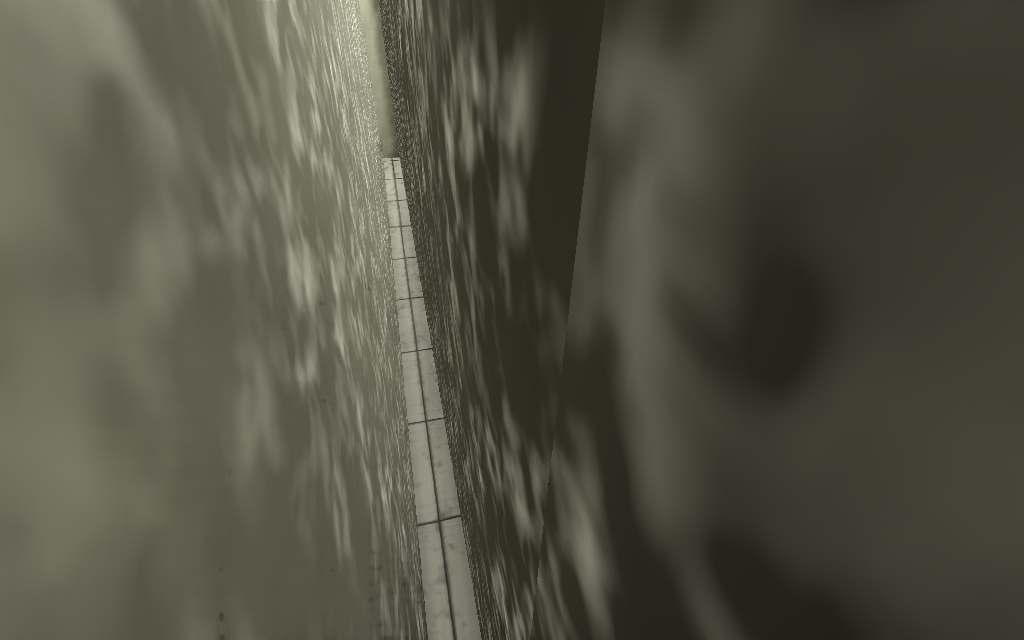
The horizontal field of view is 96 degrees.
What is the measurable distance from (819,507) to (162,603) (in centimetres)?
12.7

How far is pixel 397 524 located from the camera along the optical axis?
2.046 ft

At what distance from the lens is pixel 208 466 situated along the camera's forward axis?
0.426 ft

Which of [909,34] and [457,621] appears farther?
[457,621]

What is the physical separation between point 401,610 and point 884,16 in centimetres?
63.1

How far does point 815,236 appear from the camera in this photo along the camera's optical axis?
0.044m

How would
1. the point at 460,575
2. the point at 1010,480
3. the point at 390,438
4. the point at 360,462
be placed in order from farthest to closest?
the point at 460,575 > the point at 390,438 > the point at 360,462 > the point at 1010,480

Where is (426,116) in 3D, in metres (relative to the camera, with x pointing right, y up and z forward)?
(-0.086, 0.205, 0.469)

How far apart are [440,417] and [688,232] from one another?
4.276 ft

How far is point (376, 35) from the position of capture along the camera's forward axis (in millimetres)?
2522

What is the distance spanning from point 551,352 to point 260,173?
17.2 cm

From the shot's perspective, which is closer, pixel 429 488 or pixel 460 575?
pixel 460 575

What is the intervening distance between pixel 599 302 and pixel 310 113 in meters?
0.383

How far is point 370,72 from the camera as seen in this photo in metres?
2.621

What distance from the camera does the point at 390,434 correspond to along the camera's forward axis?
70.8 cm

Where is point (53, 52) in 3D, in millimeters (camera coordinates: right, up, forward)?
(-90, 53, 91)

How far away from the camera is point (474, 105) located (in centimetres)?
20.6

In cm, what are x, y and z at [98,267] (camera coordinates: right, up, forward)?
(-8.5, 1.1, 9.6)

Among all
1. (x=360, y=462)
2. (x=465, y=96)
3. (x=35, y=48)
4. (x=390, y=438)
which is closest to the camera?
(x=35, y=48)

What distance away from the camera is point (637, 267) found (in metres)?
0.080

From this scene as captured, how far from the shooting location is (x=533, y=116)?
125mm

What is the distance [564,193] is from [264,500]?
150mm
